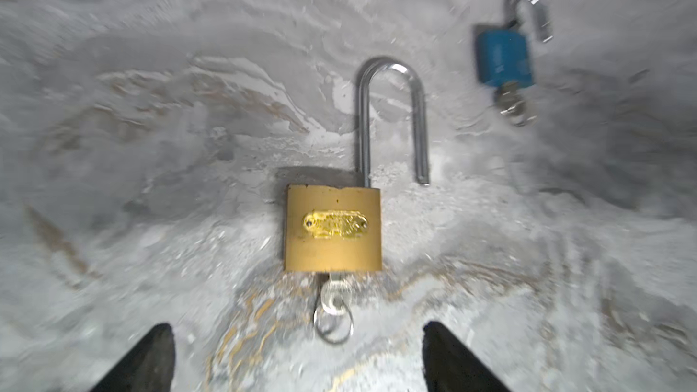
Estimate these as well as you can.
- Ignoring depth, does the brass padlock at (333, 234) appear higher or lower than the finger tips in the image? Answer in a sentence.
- The brass padlock at (333, 234) is higher in the image.
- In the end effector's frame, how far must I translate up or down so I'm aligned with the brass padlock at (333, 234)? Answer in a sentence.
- It's 28 mm down in the gripper's frame.
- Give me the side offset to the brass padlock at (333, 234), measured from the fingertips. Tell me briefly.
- 20 mm right.
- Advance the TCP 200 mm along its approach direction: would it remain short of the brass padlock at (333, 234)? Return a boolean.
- false
